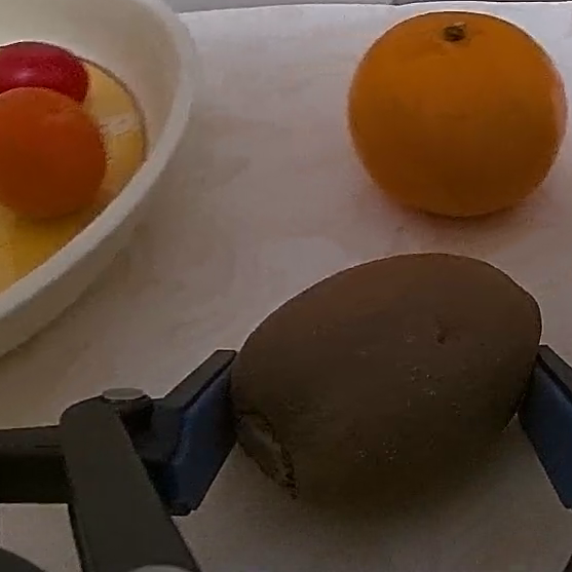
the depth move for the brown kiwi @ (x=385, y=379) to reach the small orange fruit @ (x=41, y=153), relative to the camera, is farther
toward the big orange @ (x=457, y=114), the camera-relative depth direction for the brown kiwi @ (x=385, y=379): farther
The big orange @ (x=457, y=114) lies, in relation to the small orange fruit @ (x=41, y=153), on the right side of it in the image.
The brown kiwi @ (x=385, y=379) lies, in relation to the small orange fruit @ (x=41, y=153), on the right side of it in the image.
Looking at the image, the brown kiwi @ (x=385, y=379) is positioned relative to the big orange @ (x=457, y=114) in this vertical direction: down.
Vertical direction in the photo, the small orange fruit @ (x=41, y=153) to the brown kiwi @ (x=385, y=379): down.
